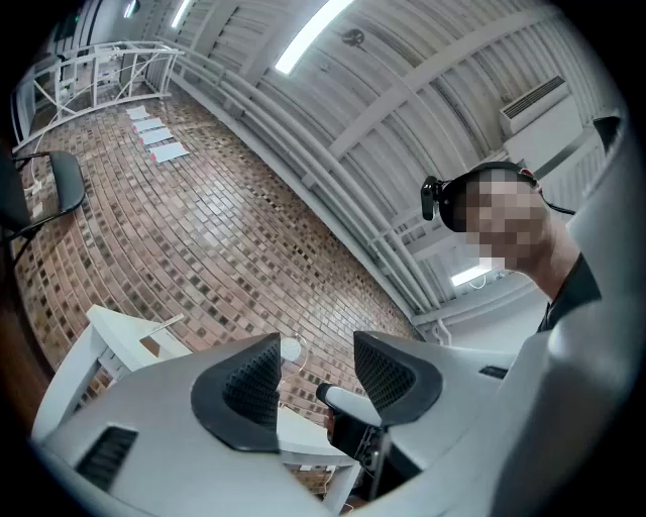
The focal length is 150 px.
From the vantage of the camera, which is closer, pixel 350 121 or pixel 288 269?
pixel 288 269

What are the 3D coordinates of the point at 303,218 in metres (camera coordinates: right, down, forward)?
(-0.156, -0.373, 1.531)

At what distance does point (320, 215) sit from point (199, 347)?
1616 mm

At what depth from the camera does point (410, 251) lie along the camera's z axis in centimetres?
201.7

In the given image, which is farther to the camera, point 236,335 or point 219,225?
point 219,225

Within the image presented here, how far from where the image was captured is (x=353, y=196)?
1.916 m

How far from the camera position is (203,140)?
104.5cm

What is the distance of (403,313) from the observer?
2.213 meters

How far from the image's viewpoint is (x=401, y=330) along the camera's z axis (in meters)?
1.950

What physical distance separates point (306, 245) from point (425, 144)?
5.850 ft

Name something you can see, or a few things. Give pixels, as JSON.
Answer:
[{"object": "card stand", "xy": [152, 346]}]

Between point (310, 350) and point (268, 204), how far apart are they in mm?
1237

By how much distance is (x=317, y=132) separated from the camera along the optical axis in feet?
5.329

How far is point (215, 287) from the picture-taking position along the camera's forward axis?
0.751 m

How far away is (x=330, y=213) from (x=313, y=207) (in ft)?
1.529

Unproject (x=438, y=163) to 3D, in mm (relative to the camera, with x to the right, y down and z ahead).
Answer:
(1419, -1087, 1355)

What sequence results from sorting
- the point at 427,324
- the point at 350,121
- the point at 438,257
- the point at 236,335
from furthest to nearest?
the point at 427,324 → the point at 438,257 → the point at 350,121 → the point at 236,335

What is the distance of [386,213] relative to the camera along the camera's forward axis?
1990mm
